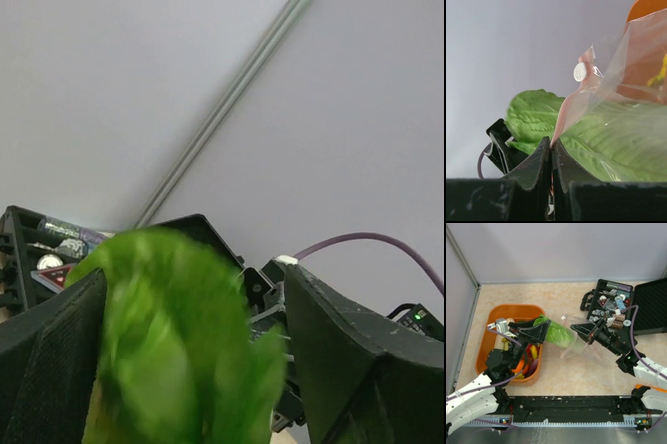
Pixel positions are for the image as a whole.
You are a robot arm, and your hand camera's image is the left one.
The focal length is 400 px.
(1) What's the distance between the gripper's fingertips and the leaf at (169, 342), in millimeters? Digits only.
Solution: 30
